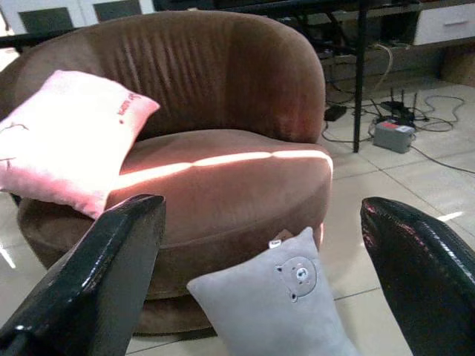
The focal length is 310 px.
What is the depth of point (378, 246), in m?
0.09
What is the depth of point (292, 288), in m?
0.55
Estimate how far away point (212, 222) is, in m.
0.57
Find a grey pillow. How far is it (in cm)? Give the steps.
Position in the image: (278, 308)
Edges: (218, 335), (331, 292)
Apparent span = sqrt((331 - 218)^2 + (335 - 292)^2) = 121 px
True span ≈ 22.5 cm
Distance from the camera = focal length * true span / apparent span = 310 * 22.5 / 121 = 57.6 cm
